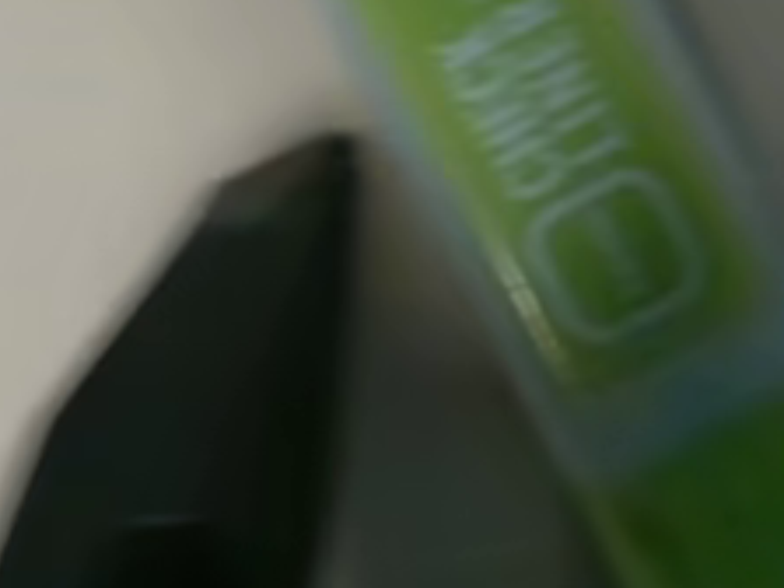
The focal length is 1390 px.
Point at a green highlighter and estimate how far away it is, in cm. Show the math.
Position in the image: (701, 400)
Edge pixels: (454, 251), (724, 109)
Apparent size = √((724 - 454)² + (251 - 109)²) = 305 px
Real size ≈ 2.5 cm
Depth = focal length · real size / apparent size = 1390 · 2.5 / 305 = 11.4 cm
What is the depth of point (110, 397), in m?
0.084
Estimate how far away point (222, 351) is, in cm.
8.7
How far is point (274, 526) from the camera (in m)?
0.085
